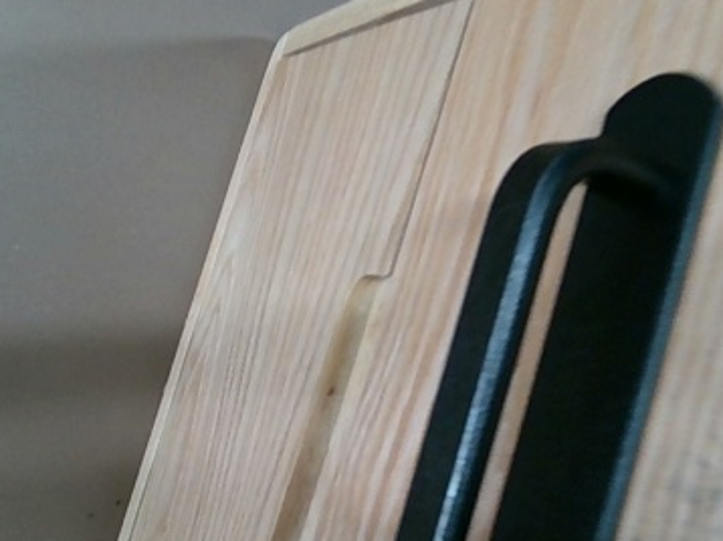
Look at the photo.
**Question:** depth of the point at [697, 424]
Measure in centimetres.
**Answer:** Around 13.9 cm.

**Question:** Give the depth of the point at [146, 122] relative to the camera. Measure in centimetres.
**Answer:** Around 35.4 cm.

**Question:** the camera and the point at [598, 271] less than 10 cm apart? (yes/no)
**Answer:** No.

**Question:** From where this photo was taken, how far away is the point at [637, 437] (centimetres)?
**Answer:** Around 14.6 cm.

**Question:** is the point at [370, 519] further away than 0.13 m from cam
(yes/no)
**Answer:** Yes.

